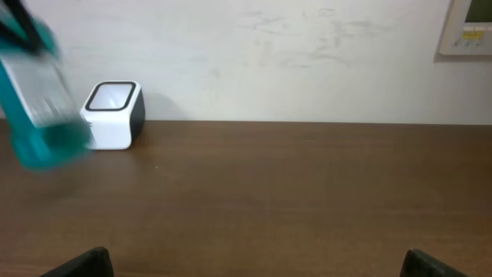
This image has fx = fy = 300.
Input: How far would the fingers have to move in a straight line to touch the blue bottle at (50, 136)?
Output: About 261mm from the blue bottle at (50, 136).
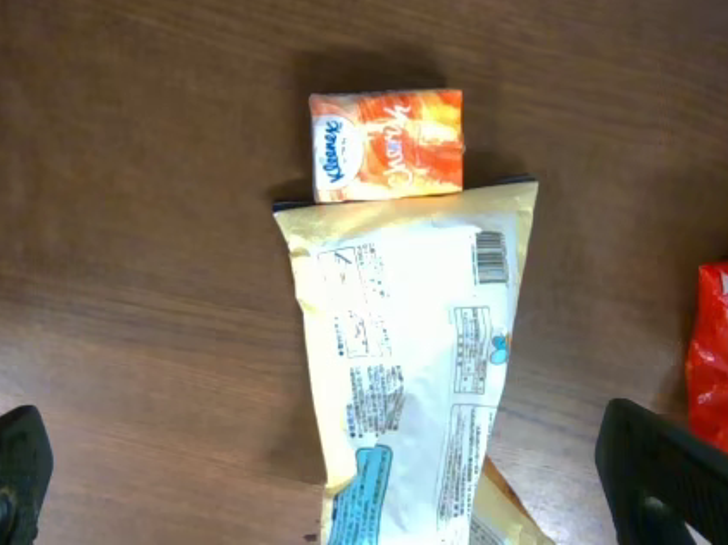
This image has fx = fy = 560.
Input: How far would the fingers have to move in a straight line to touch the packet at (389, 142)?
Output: About 194mm from the packet at (389, 142).
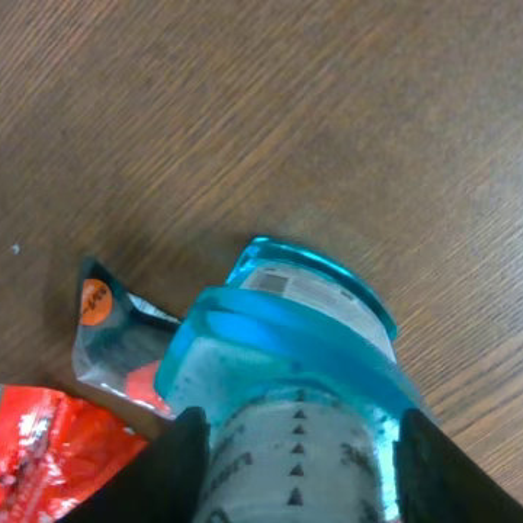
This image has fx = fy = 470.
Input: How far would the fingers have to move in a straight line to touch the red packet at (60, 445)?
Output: About 187mm from the red packet at (60, 445).
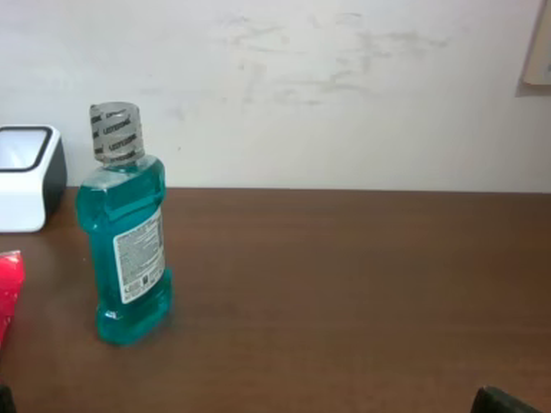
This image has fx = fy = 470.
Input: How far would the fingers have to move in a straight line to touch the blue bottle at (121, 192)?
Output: About 229mm from the blue bottle at (121, 192).
